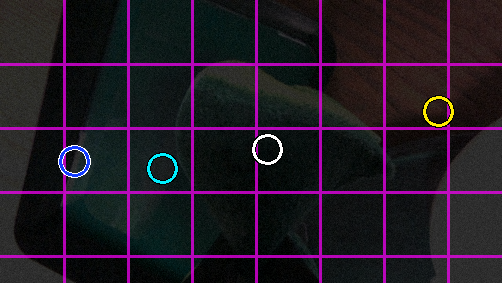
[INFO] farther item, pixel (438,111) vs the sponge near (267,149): pixel (438,111)
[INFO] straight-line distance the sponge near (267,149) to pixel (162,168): 18 cm
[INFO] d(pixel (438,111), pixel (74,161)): 32 cm
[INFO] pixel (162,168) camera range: 23 cm
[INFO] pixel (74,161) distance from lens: 24 cm
